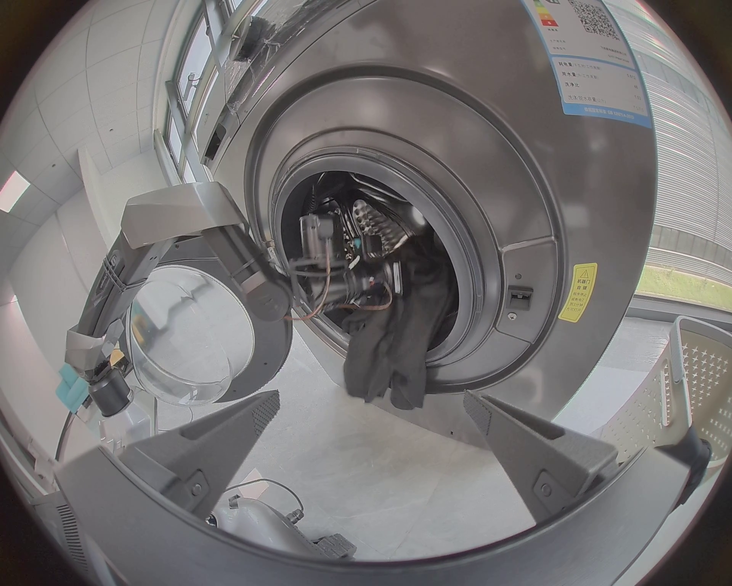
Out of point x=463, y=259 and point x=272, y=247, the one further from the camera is point x=272, y=247.
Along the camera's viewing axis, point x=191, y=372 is 350 millimeters out.
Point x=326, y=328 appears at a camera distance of 412 millimeters.
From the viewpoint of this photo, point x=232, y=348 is 349 millimeters away.
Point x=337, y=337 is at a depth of 405 millimeters.
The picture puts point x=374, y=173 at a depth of 152 millimeters.
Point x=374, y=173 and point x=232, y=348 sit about 405 millimeters from each other.
